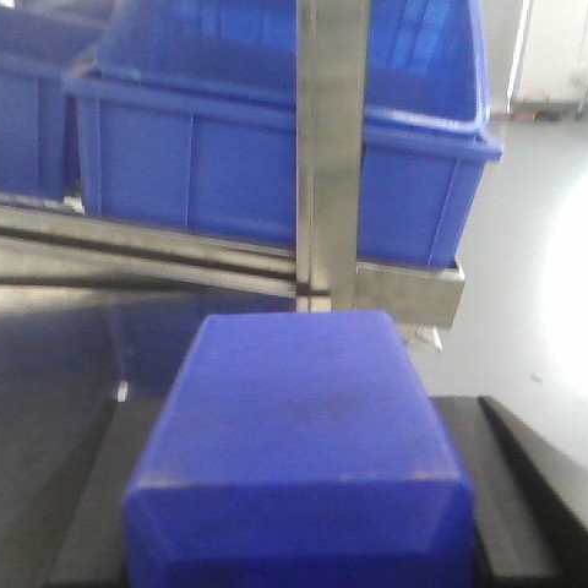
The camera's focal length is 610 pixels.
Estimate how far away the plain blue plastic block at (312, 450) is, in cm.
7.7
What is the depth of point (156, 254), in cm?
72.1
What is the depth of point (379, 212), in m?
0.70
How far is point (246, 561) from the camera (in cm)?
7.1
